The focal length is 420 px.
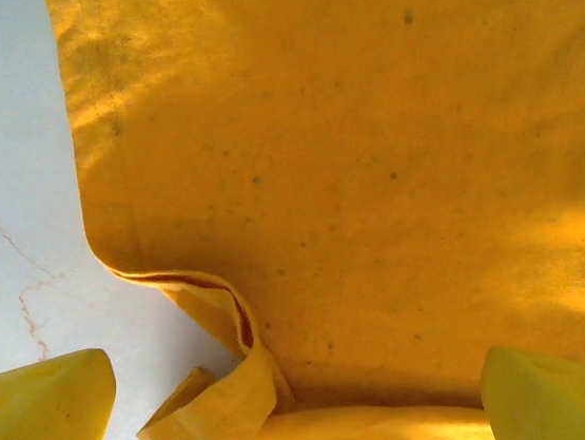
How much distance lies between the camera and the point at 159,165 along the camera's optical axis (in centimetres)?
17.2

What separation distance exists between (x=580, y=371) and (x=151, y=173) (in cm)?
15.6

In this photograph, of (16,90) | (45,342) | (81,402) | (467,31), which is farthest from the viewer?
(45,342)

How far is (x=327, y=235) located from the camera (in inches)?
6.82

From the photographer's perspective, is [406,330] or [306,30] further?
[406,330]

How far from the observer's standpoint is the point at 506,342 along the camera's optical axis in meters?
0.179

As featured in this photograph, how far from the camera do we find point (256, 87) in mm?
157

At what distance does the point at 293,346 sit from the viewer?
0.194m

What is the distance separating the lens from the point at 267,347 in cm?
19.0

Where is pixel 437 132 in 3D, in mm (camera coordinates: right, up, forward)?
(54, 33, 154)

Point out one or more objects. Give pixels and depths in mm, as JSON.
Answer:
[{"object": "shirt", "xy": [373, 153], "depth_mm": 160}]

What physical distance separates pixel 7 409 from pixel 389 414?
0.164 meters

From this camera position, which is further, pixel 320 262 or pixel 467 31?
pixel 320 262

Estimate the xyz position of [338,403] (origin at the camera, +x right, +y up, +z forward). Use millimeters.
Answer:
(23, -90, 203)

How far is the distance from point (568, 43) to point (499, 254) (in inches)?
3.11

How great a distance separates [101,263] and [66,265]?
0.092ft

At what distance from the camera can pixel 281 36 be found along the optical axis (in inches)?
5.92

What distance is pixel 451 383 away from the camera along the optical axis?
0.191 metres
